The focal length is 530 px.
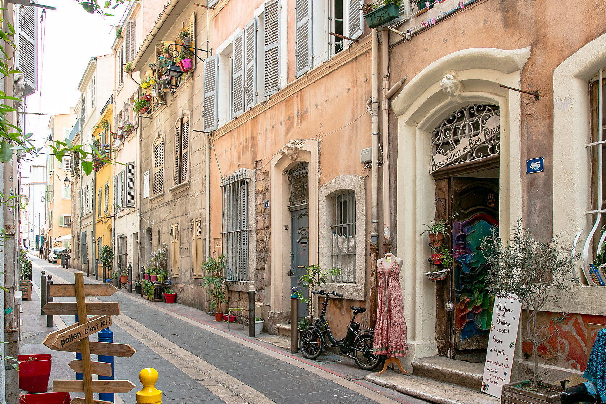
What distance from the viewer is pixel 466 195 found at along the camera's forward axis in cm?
711

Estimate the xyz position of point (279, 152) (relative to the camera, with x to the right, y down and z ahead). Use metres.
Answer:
(-0.45, -0.97, 10.41)

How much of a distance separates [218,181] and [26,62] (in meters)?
5.35

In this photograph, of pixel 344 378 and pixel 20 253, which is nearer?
pixel 344 378

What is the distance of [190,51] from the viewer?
16.0 m

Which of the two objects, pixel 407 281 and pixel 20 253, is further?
pixel 20 253

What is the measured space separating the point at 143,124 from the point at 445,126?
55.3ft

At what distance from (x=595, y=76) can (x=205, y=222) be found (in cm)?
1116

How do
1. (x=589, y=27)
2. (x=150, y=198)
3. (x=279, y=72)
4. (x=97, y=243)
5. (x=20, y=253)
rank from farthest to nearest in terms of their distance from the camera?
1. (x=97, y=243)
2. (x=150, y=198)
3. (x=20, y=253)
4. (x=279, y=72)
5. (x=589, y=27)

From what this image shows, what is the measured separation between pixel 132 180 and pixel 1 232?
1965 centimetres

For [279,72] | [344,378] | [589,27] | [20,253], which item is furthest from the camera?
[20,253]

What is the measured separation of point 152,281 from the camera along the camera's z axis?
17672 millimetres

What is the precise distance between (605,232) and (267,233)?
7.13 metres

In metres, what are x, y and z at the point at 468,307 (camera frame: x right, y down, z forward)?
(2.16, 1.38, 6.95)

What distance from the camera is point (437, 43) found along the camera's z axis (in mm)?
6727

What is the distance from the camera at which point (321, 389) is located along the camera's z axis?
646cm

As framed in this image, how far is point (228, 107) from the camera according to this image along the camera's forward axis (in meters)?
13.6

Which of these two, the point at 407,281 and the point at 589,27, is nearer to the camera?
the point at 589,27

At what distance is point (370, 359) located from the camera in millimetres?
7387

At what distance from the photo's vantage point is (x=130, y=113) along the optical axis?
78.0 feet

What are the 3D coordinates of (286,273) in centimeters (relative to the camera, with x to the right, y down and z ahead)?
(-33, 143, 1059)

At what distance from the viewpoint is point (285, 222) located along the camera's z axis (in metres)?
10.7

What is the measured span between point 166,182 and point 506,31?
1446 centimetres
